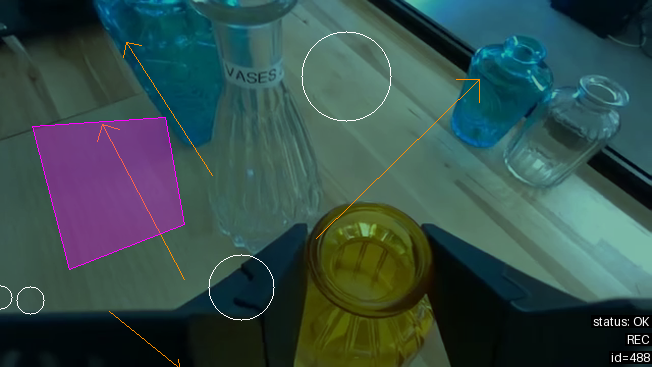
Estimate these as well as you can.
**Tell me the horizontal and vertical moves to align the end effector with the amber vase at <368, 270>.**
0.001 m to the right, 0.006 m down

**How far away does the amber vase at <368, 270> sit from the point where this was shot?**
Around 0.104 m

